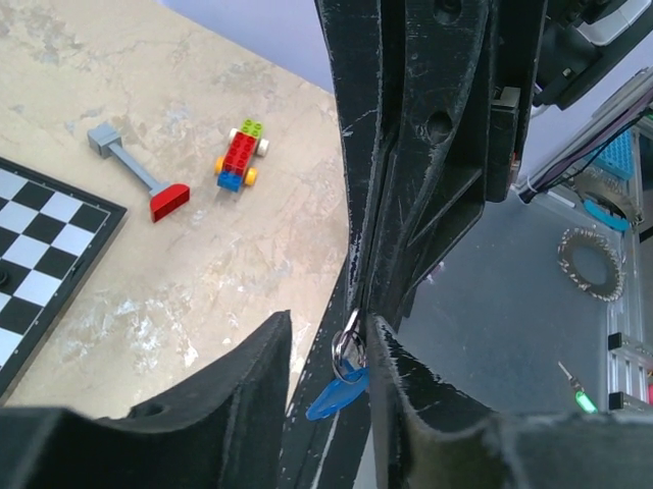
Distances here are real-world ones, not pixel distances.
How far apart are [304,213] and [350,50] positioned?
1.914 feet

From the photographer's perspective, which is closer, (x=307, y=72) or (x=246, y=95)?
(x=246, y=95)

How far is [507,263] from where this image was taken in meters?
0.788

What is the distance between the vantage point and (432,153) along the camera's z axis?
13.6 cm

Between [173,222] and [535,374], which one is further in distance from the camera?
[535,374]

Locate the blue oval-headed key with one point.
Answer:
(338, 391)

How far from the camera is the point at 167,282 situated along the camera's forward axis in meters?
0.600

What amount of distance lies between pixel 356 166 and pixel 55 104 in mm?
692

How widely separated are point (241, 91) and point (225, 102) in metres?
0.042

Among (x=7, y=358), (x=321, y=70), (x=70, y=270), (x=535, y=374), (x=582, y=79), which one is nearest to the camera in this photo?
(x=582, y=79)

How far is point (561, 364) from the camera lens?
2.371 ft

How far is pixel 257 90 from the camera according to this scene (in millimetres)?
808

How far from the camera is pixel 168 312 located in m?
0.582

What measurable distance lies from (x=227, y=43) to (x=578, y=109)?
649 mm

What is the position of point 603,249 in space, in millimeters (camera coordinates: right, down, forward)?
(578, 10, 877)

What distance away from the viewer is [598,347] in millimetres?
762

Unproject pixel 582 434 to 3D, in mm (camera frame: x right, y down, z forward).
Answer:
(19, 14, 32)

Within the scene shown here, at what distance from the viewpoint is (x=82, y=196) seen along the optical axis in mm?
599
